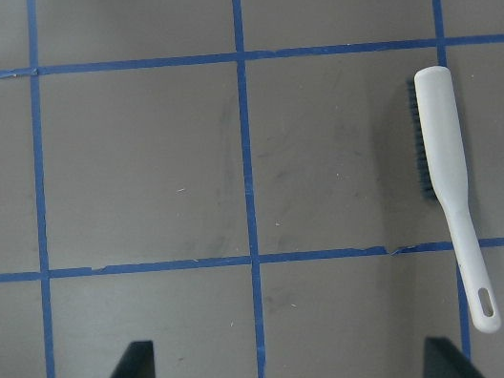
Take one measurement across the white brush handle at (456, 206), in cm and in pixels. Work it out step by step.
True span ≈ 26.9 cm
Edges: (428, 67), (482, 331)
Apparent span = √((482 - 428)² + (331 - 67)²) = 269 px
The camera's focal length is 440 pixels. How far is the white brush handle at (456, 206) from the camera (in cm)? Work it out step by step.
Distance = focal length · true span / apparent span = 440 · 26.9 / 269 = 44.0 cm
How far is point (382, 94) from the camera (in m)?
0.514
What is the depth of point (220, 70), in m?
0.514
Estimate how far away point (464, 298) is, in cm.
51.1
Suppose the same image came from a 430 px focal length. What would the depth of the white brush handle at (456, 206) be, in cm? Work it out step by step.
Distance = focal length · true span / apparent span = 430 · 26.9 / 269 = 43.0 cm
